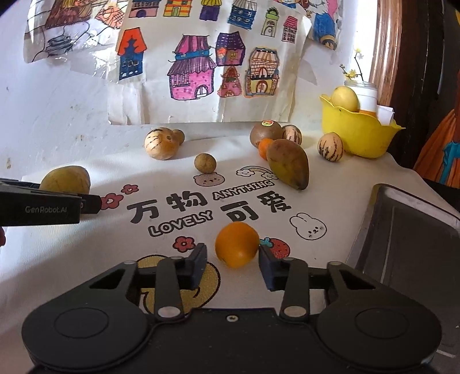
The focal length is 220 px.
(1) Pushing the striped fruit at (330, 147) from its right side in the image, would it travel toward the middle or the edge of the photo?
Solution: The middle.
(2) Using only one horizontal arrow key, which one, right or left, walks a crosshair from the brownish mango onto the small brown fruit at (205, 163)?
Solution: Left.
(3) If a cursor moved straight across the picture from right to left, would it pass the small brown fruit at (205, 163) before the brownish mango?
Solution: No.
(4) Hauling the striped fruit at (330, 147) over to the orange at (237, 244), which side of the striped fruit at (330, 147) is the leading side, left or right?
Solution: Left.
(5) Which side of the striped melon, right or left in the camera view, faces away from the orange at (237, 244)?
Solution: Left.
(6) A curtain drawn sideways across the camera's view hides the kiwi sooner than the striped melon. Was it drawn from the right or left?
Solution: Right.
